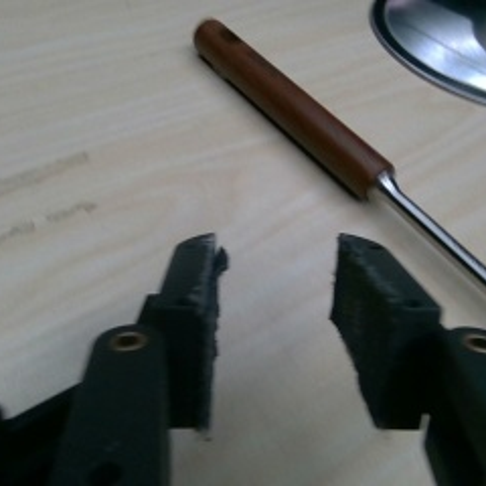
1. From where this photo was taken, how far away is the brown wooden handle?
17.6 centimeters
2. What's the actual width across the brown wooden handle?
1.8 centimeters
